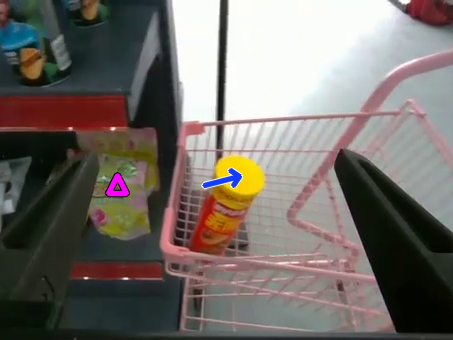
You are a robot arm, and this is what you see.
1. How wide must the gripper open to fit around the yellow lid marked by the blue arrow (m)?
around 0.067 m
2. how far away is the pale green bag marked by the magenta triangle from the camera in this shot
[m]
around 0.608 m
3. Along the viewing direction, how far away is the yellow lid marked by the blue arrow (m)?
around 0.407 m
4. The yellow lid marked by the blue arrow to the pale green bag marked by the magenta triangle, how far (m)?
around 0.291 m
